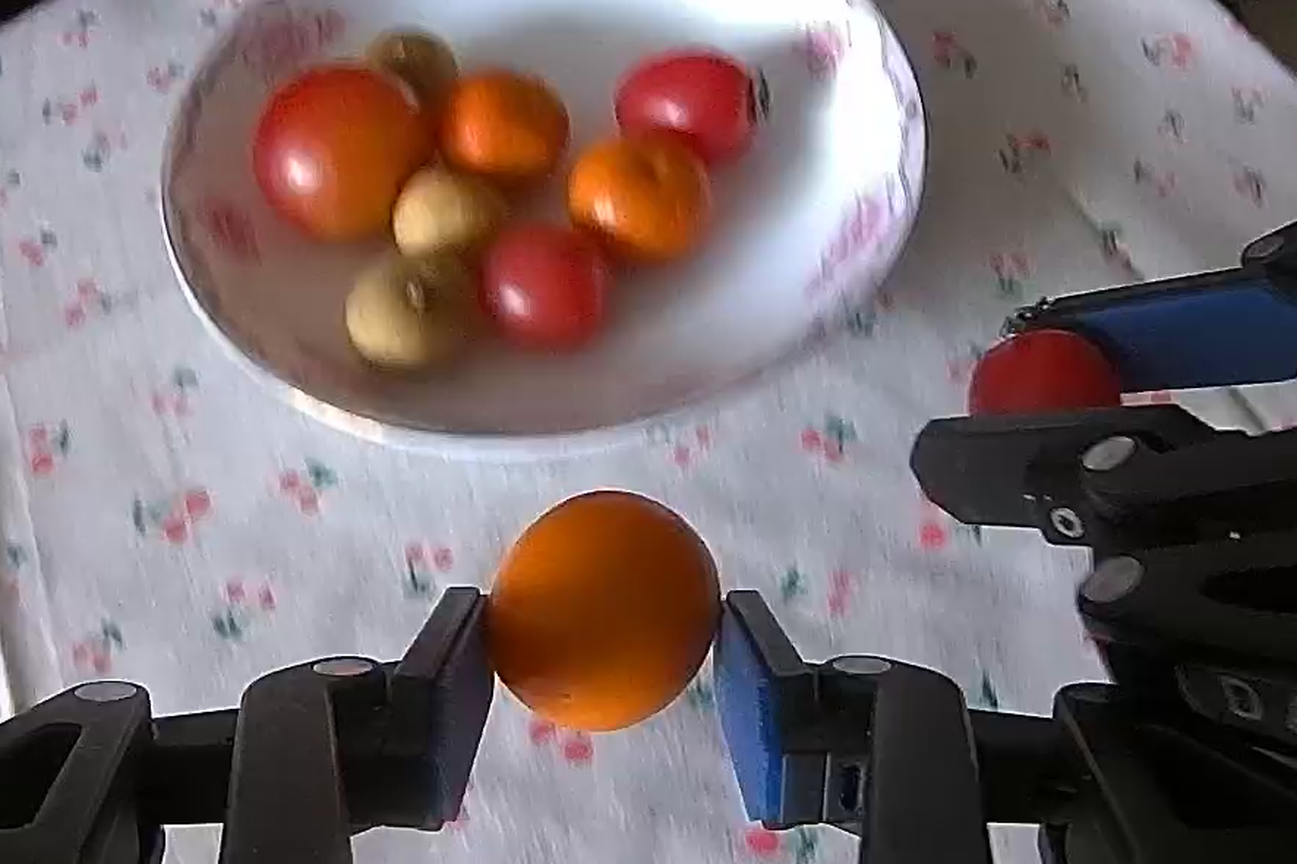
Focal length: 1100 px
The distance from the camera to the small brown fruit at (x=409, y=305) is 22.2 centimeters.
The small brown fruit at (x=409, y=305) is roughly 2.8 centimeters across.
The distance between the lens and the red tomato at (x=693, y=92) is 25.7 centimeters.
